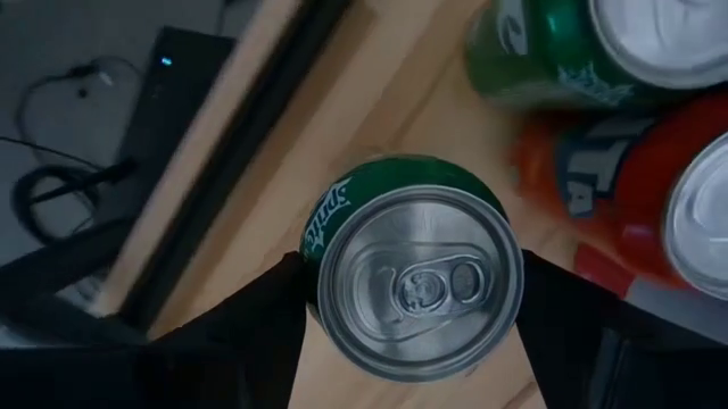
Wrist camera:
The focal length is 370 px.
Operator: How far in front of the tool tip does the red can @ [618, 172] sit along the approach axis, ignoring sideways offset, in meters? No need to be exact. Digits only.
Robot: 0.02
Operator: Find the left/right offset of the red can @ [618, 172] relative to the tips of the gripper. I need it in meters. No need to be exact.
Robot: 0.07 to the right
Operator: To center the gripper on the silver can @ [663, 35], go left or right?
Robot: right
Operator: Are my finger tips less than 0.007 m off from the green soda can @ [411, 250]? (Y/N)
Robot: N
